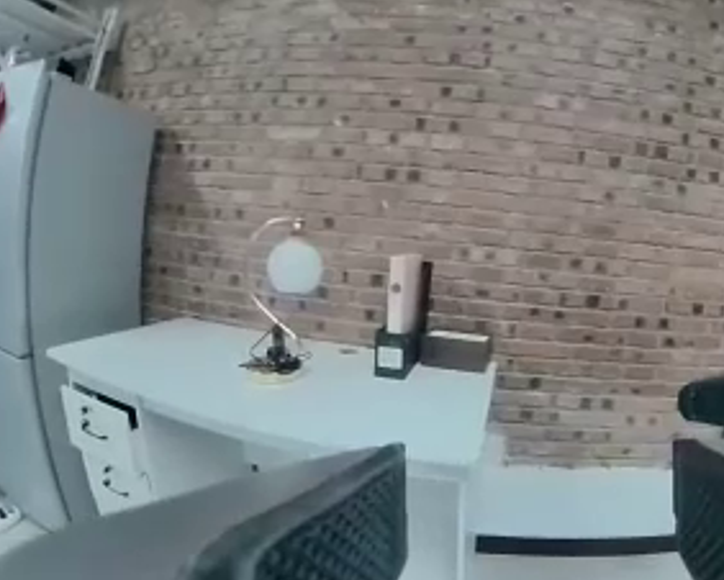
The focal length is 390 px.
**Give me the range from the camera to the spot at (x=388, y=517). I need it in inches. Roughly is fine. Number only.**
4

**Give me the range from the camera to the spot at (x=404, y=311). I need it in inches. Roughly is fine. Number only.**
41

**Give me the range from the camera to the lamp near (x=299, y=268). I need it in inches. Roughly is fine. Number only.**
38

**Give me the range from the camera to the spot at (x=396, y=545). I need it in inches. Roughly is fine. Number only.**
4

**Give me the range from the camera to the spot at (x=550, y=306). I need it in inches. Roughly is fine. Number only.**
44

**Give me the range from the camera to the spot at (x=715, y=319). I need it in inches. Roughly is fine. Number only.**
35

